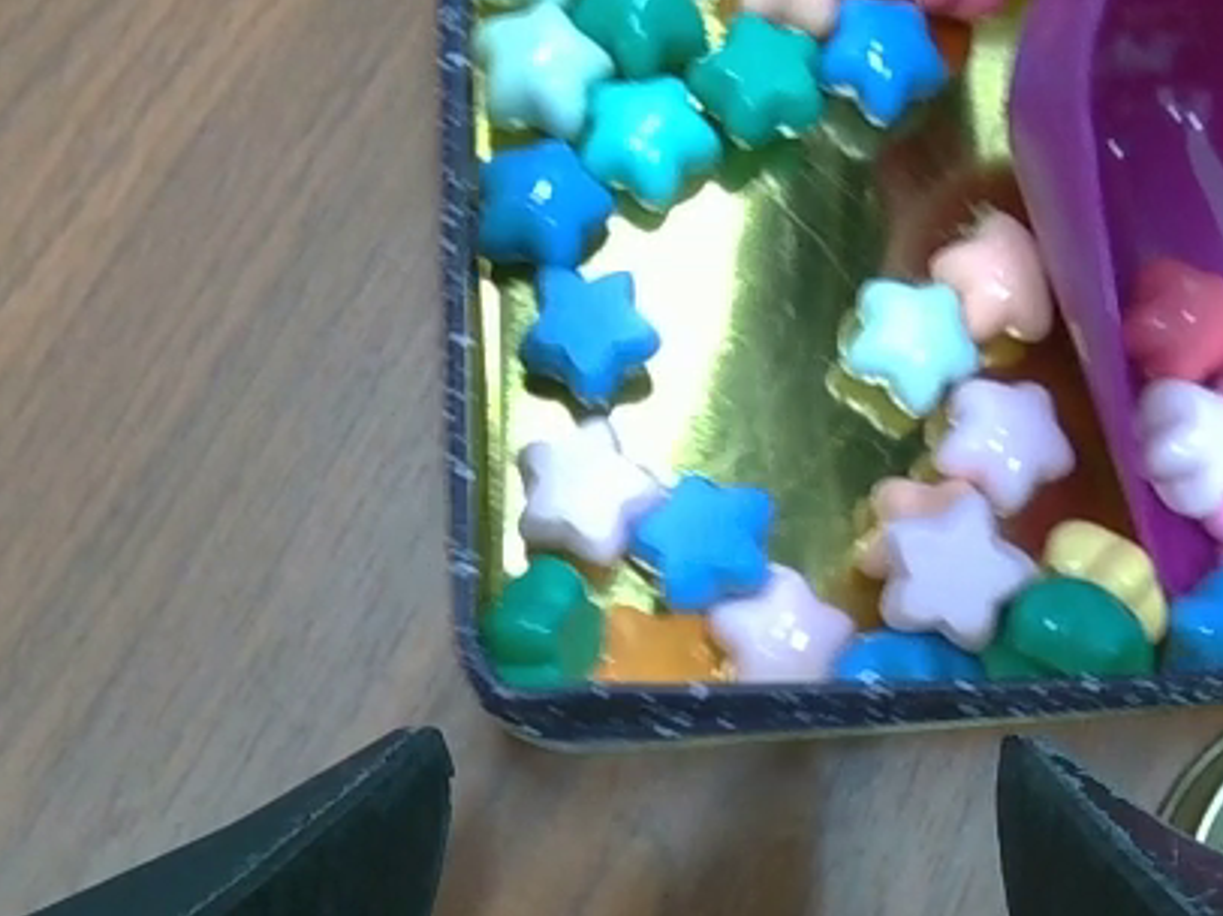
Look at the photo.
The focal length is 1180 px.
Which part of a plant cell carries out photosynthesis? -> The chloroplast
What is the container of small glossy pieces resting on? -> A wood-grain surface
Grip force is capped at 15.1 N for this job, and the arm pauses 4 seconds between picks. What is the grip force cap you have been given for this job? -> 15.1 N
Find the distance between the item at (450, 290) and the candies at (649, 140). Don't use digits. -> four centimetres
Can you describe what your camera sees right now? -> I see the corner of a dark-rimmed container with a shiny gold inside, holding many small glossy pieces, mostly star-shaped, in blue, green, pink, lilac and other colours. A purple plastic object sits at the right, and the container rests on a brown wood-grain surface. Two dark gripper fingers show at the bottom of the view.
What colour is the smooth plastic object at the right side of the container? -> Purple
